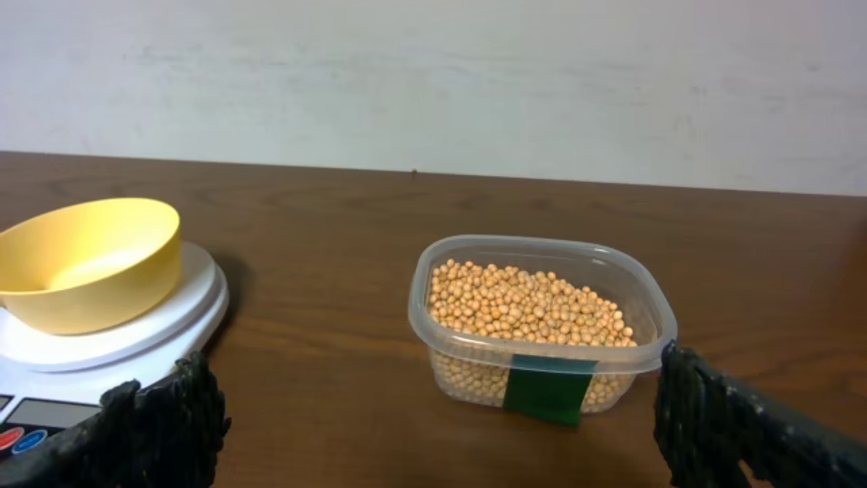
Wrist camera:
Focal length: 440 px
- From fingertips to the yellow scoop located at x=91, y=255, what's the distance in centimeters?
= 35.4
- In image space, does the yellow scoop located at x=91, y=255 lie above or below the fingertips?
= above
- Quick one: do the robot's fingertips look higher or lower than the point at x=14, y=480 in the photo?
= higher
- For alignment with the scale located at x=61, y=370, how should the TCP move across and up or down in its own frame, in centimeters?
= 23.1 to the left, then 11.6 down
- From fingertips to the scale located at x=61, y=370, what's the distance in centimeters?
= 29.5
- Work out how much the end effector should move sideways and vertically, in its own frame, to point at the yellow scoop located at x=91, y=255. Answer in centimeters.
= 26.1 to the left, then 7.7 down
